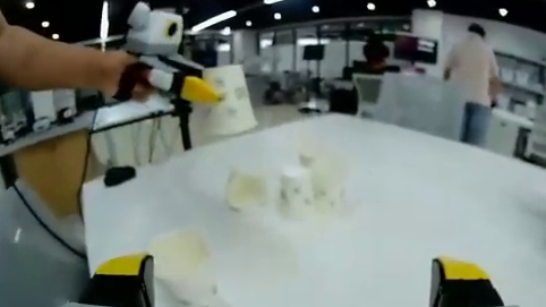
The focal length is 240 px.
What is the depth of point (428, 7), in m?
3.77
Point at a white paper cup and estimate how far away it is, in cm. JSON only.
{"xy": [296, 181], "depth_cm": 38.3}
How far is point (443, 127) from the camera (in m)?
0.92
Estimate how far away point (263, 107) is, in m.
5.71
